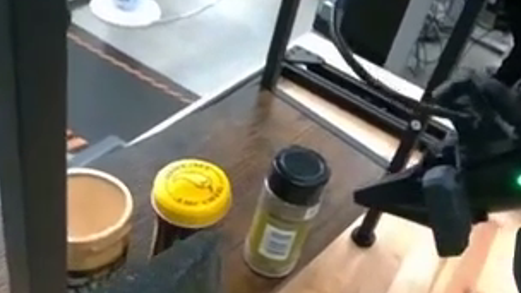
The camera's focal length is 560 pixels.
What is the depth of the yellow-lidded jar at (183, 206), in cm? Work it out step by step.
Actual span ≈ 4.8 cm
Opposite edges: (153, 207), (230, 205)
Apparent span = √((230 − 153)² + (207 − 205)²) = 77 px
Distance = focal length × actual span ÷ apparent span = 560 × 4.8 ÷ 77 = 34.9 cm
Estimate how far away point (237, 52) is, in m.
2.570
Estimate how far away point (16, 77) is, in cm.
13.7
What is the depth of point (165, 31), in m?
2.531
